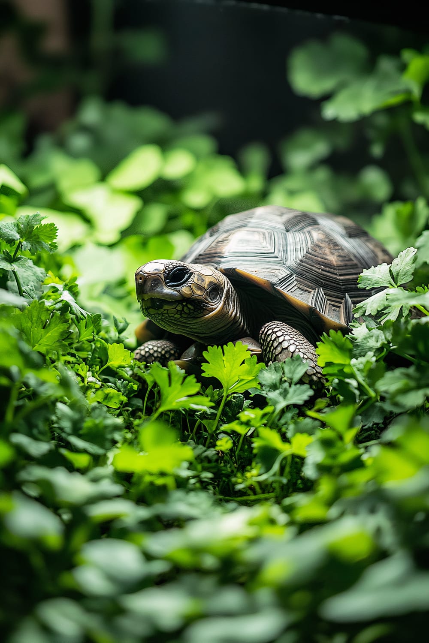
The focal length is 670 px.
Query: Which is the more faraway one, the point at (191, 275) or the parsley leaf at pixel (177, 389)?
Result: point at (191, 275)
Query: Which is the more faraway one, the tortoise or the cilantro sprig at pixel (231, 371)?
Result: tortoise
Query: Guess how far the point at (341, 264) is from the lens. (in mm) Just the number.
Result: 499
Query: What is the depth value of the point at (215, 335) (mm)? Just the number.
Result: 482
